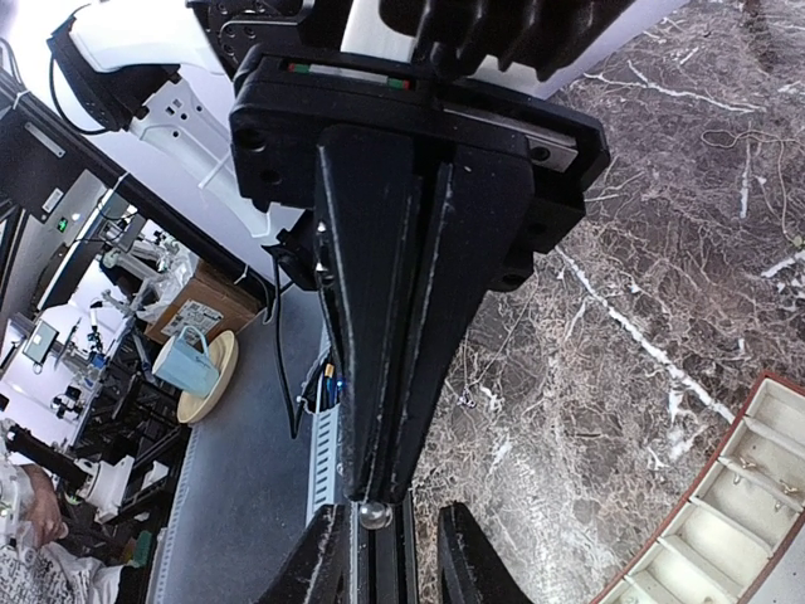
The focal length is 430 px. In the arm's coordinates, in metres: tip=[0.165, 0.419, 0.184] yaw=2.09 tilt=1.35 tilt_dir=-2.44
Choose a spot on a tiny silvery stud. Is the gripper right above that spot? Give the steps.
Tiny silvery stud: at (374, 511)
Where the gripper would land: (392, 521)
Offset right in the picture ≈ 0.001 m
Offset up in the picture ≈ 0.000 m
Picture right, in the arm's axes = (cos(yaw), sin(yaw)) = (cos(2.09), sin(2.09)) = (-0.496, 0.868)
Picture up, in the arm's axes = (-sin(yaw), cos(yaw)) = (-0.868, -0.496)
Move = offset right × picture right + offset up × picture up = 0.001 × (-0.496, 0.868) + 0.000 × (-0.868, -0.496) = (0.000, 0.001) m
New position = tip + move = (0.165, 0.419) + (0.000, 0.001) = (0.165, 0.420) m
Distance to move = √(0.000² + 0.001²) = 0.001 m
Lined up (within 0.02 m)? 0.001 < 0.02, so yes
